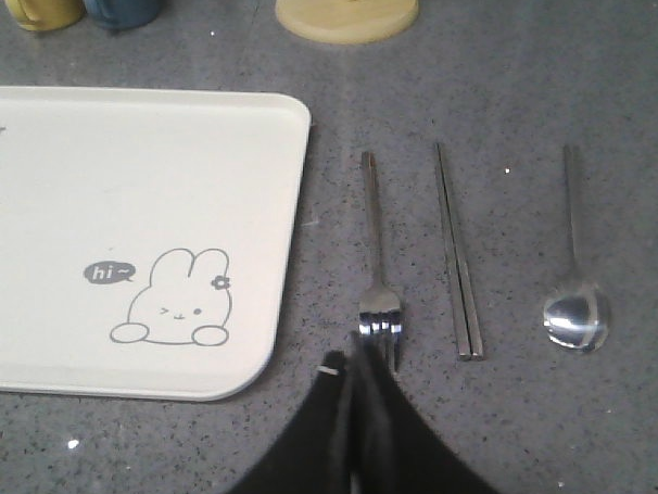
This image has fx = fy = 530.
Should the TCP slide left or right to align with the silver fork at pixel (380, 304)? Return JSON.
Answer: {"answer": "right"}
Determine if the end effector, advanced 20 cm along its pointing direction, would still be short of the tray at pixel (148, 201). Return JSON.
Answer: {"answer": true}
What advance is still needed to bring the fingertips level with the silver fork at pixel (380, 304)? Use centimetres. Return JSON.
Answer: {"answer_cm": 18.6}
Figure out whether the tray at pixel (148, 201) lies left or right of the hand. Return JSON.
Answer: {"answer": "left"}
